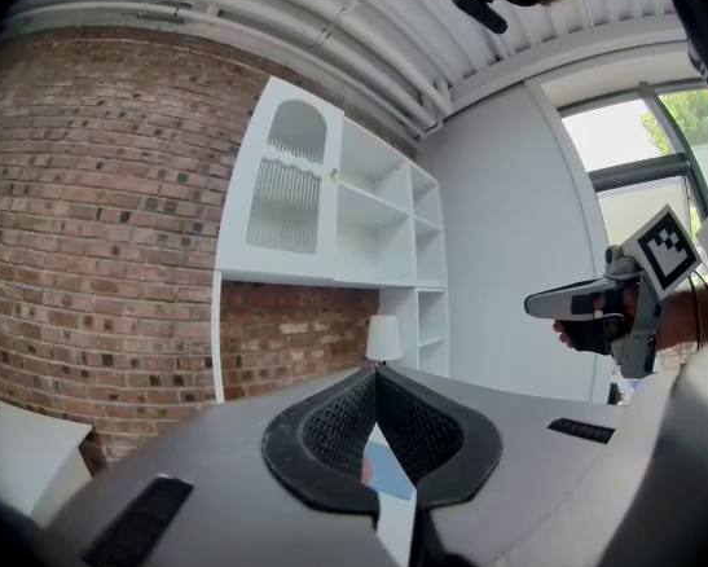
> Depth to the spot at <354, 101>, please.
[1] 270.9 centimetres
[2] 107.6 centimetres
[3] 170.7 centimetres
2
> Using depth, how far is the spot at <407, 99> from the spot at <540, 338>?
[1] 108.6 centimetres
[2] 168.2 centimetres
2
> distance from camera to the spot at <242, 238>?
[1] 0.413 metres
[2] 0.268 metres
1
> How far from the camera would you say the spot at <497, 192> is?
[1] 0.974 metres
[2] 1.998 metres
1
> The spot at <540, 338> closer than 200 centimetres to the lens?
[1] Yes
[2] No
1
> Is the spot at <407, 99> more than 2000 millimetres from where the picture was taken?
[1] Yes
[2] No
2
